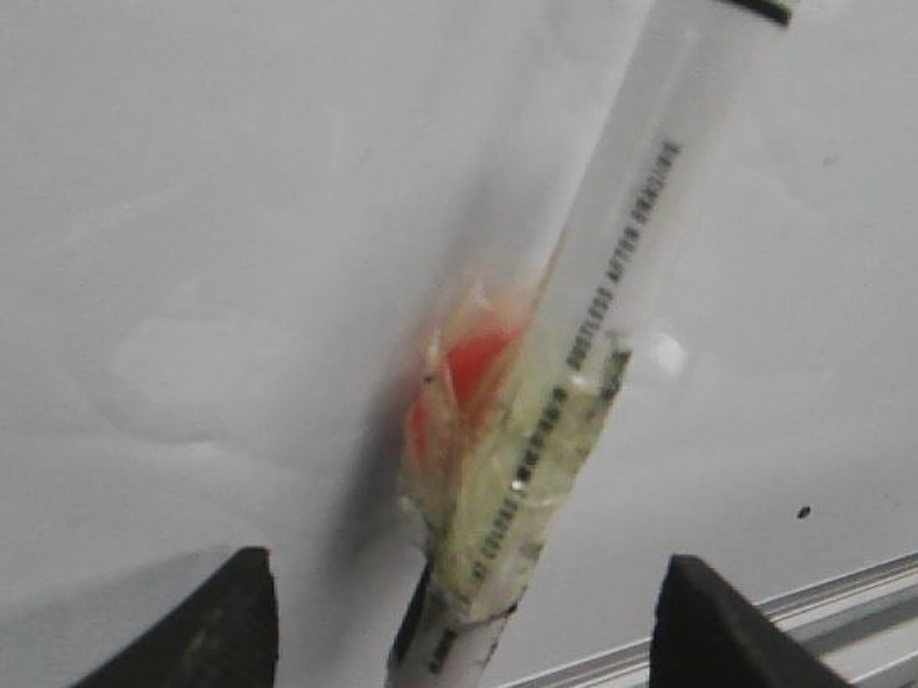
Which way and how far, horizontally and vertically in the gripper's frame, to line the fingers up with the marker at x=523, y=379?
You'd move 0.007 meters right and 0.032 meters up.
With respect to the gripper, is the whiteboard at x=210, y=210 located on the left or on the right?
Should be left.
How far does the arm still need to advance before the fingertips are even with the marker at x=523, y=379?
0.006 meters forward.
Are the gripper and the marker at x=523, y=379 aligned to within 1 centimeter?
No
